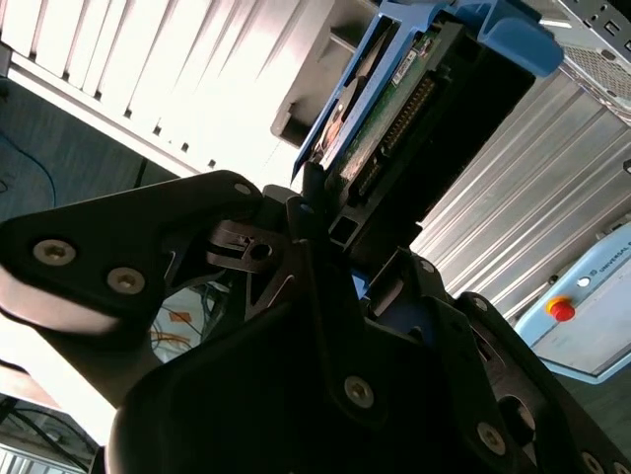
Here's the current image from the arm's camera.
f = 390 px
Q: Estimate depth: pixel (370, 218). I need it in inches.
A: 5.1 in
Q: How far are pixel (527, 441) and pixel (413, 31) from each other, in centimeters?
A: 13.2 cm
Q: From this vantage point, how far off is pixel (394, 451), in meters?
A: 0.066 m
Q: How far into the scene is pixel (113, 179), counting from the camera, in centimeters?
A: 142.4 cm
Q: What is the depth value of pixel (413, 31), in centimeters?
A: 13.9 cm
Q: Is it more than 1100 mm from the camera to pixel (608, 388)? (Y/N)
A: Y
